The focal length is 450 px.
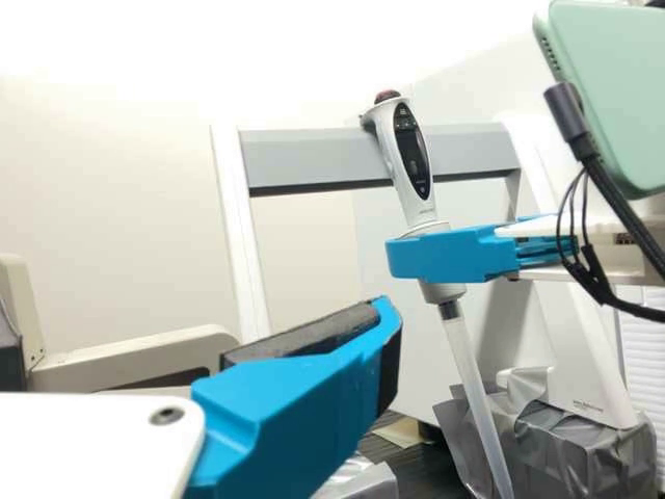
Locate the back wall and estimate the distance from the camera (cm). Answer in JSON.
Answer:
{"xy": [125, 83], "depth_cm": 89.4}

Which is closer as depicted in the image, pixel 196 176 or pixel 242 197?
pixel 242 197

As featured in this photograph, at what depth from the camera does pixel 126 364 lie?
0.267 meters

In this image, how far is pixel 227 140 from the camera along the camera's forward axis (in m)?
0.344

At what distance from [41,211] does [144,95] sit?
29.5 centimetres

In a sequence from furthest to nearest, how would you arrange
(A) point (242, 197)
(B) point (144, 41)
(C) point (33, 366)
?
(B) point (144, 41) → (A) point (242, 197) → (C) point (33, 366)

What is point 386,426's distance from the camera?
69.9cm

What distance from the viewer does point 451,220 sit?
20.56 inches

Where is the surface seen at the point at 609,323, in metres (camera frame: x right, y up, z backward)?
(0.243, -0.065, -0.402)

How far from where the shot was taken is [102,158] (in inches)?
34.61

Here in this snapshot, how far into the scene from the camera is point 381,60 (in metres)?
1.044

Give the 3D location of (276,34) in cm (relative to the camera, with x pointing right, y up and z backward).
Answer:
(-12.0, 46.5, -98.6)

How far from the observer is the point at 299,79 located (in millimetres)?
997

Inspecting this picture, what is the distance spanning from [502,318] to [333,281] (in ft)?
2.025

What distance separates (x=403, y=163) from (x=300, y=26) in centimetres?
79.6

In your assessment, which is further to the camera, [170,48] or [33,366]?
[170,48]

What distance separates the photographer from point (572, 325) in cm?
38.3

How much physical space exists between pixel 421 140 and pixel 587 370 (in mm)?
231
